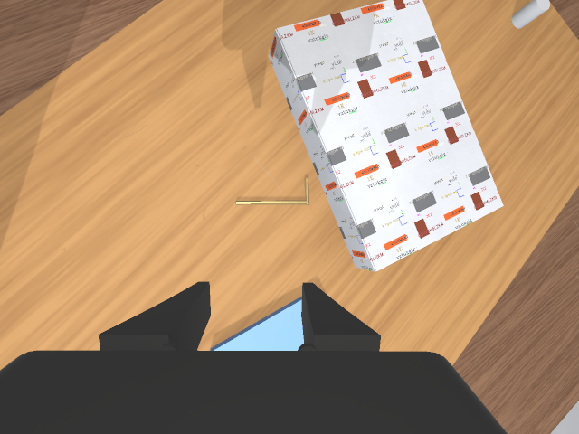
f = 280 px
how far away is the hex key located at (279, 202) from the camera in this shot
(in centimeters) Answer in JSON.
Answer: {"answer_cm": 22.3}
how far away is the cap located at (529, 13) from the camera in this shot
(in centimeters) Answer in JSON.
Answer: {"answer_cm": 27.7}
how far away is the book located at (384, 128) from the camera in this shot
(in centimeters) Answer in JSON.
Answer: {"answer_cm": 21.4}
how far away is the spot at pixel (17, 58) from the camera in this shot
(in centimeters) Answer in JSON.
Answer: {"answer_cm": 19.3}
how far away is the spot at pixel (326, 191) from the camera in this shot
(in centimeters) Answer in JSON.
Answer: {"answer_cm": 23.1}
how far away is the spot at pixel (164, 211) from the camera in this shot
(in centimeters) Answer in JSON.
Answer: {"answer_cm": 20.7}
